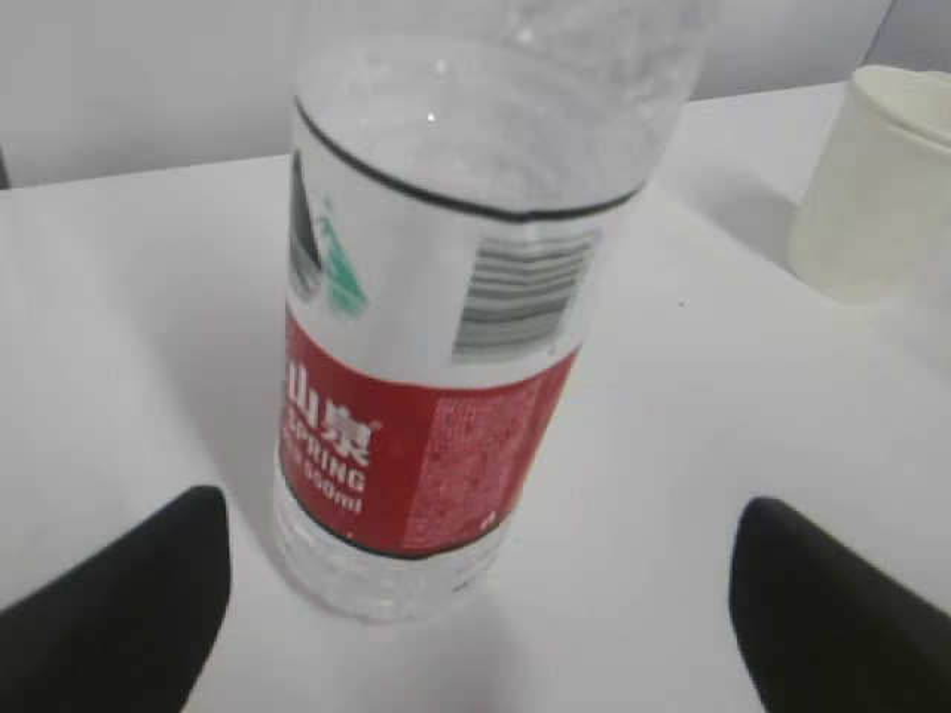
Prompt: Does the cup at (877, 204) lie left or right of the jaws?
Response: right

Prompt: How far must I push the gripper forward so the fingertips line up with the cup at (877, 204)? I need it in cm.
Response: roughly 21.2 centimeters

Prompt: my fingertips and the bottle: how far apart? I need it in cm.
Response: roughly 2.5 centimeters

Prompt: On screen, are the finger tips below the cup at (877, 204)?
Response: yes

